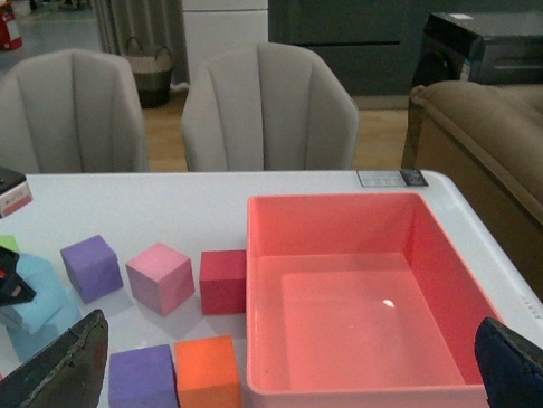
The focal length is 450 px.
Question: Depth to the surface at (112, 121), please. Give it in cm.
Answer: The surface at (112, 121) sits about 114.2 cm away.

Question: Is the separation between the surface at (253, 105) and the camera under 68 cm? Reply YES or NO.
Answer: NO

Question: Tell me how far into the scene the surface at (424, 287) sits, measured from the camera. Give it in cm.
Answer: It's roughly 60.3 cm from the lens.

